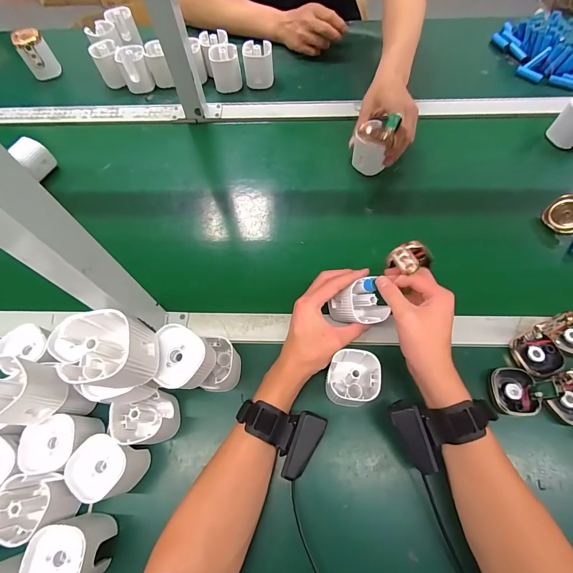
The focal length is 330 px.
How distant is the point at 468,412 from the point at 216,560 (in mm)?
271

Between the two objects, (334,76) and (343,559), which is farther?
(334,76)

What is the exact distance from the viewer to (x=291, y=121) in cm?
63.9

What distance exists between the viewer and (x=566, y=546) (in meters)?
0.28

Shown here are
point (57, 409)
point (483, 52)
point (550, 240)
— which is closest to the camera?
point (57, 409)

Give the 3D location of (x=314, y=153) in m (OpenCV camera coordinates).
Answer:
(0.051, -0.245, 0.601)

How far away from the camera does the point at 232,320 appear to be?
454mm

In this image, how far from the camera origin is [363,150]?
54.7 centimetres

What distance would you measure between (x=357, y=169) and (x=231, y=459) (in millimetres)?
486

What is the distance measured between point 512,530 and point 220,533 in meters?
0.26

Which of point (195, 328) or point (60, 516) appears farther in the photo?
point (195, 328)

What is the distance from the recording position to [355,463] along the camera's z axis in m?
0.38

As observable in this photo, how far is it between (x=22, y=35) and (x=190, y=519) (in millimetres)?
922

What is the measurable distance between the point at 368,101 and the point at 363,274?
0.35 m

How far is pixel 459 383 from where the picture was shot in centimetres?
33.8

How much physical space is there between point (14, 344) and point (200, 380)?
23.5 cm

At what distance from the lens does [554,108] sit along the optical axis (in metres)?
0.57

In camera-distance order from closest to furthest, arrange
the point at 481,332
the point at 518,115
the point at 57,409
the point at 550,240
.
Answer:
the point at 57,409 < the point at 481,332 < the point at 550,240 < the point at 518,115

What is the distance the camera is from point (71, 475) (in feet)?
1.07

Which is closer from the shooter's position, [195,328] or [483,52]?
[195,328]

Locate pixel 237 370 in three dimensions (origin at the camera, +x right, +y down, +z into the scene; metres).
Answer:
(-0.062, 0.107, 0.416)

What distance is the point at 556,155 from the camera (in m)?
0.60

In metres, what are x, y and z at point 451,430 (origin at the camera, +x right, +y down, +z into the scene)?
(0.161, 0.140, 0.319)
